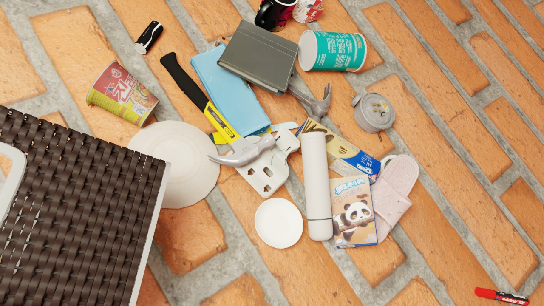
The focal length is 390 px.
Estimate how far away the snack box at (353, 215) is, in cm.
83.9
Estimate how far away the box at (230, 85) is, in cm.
87.5
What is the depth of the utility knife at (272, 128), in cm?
87.3
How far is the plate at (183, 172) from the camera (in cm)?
77.3
